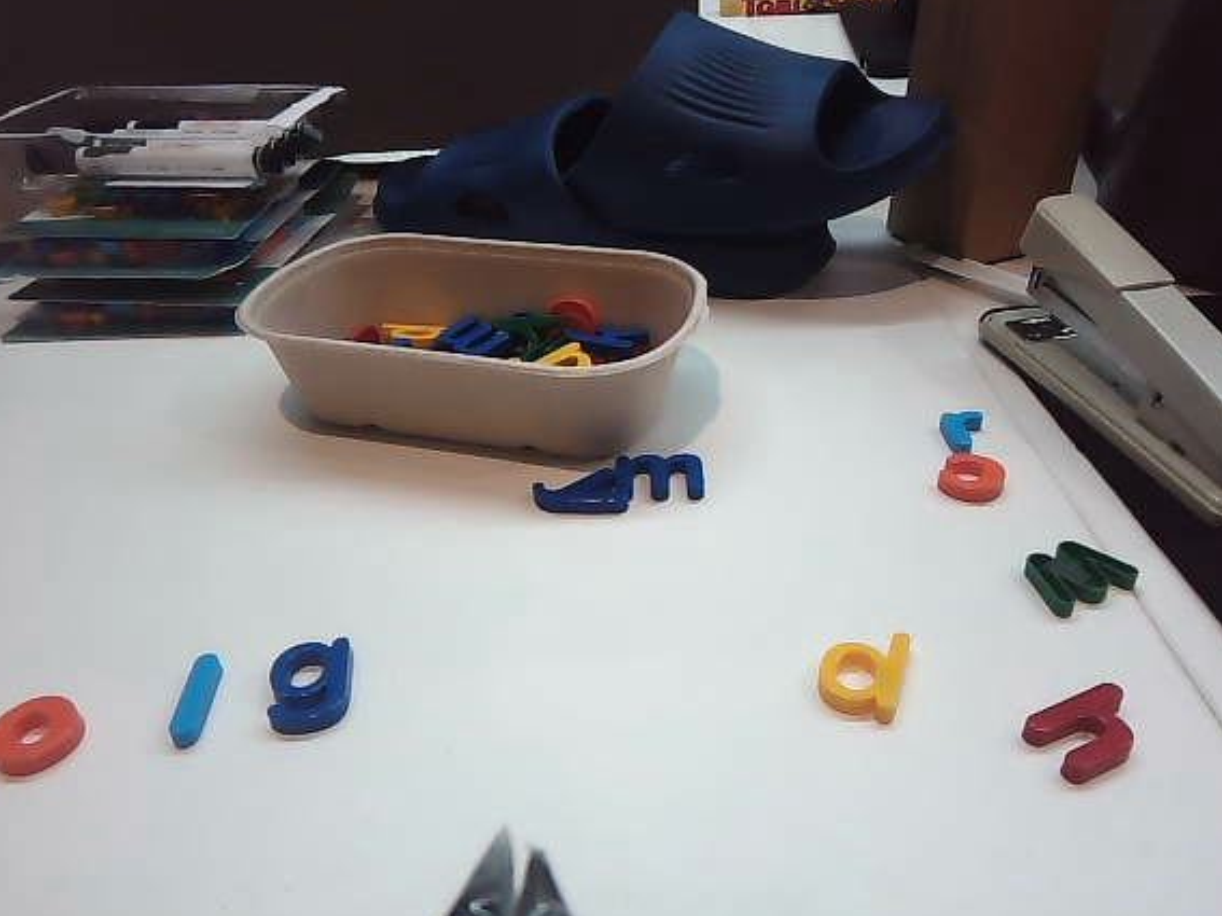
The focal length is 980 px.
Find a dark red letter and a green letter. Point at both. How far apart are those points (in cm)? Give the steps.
Dark red letter: at (1080, 720), depth ≈ 26.5 cm
Green letter: at (1080, 576), depth ≈ 31.1 cm
Offset across the image ≈ 4.1 cm
Depth offset = 31.1 - 26.5 = 4.6 cm
Total distance = √(offset across the image² + depth offset²) = √(4.1² + 4.6²) = 6.2 cm
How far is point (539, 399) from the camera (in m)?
0.361
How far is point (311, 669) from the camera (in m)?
0.300
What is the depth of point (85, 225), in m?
0.508
